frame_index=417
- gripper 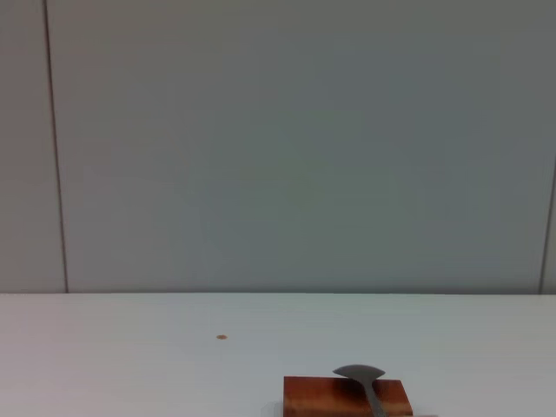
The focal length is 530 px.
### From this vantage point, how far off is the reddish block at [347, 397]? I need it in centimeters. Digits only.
25.3

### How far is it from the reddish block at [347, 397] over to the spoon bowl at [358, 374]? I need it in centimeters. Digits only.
3.4

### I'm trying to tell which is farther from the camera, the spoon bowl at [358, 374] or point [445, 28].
point [445, 28]

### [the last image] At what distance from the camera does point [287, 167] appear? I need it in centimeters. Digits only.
42.5

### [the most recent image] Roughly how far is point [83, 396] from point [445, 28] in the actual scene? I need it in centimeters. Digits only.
35.1

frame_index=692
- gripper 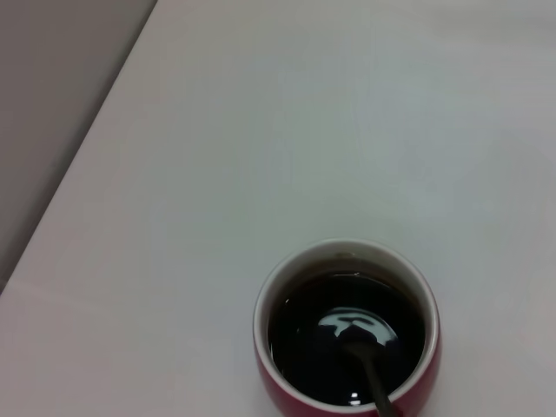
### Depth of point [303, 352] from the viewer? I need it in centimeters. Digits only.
28.0

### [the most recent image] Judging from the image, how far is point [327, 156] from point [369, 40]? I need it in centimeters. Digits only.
11.1

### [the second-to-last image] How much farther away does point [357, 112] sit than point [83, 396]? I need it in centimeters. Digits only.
12.8

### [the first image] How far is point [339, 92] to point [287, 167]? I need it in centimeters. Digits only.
7.1

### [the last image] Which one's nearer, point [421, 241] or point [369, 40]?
point [421, 241]

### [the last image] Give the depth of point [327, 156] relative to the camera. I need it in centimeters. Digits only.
37.5

